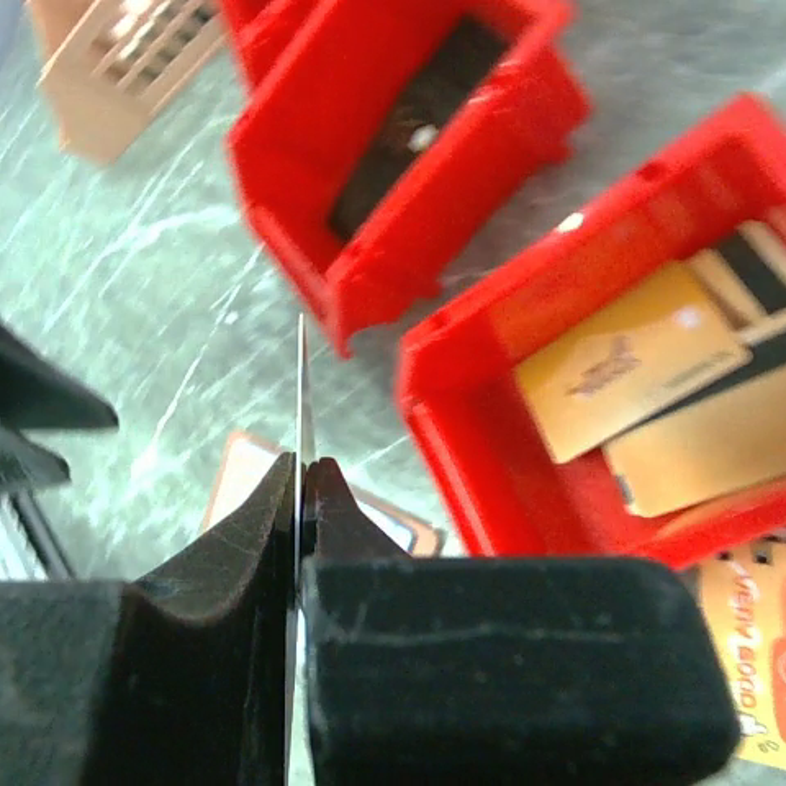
what sideways move puts the gripper in line with the gold VIP card at [660, 343], in centimetres?

13.7 centimetres to the right, approximately.

Is the red bin at [329, 107] at a distance of less than 37 centimetres from the tips of the gripper fingers? Return a boolean.

True

Ignoring left-right and up-down, how far ahead of the fingers along the gripper's axis is the gold VIP card at [660, 343], in centimetres?

10.0 centimetres from the fingertips.

